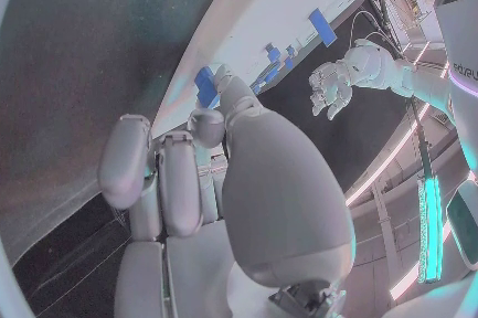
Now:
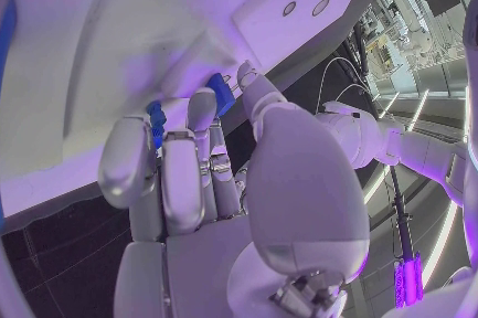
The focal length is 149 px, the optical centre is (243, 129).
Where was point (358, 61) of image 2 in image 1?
[380, 12]
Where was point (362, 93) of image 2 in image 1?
[384, 40]
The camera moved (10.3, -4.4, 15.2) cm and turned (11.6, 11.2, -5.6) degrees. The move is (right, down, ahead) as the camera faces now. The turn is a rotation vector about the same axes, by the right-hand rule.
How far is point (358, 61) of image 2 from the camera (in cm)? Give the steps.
In image 1: (380, 12)
Lens distortion: too large to triangulate
Depth ≈ 55.8 cm
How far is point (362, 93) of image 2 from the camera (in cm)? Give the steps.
In image 1: (384, 40)
Lens distortion: too large to triangulate
Depth ≈ 55.6 cm
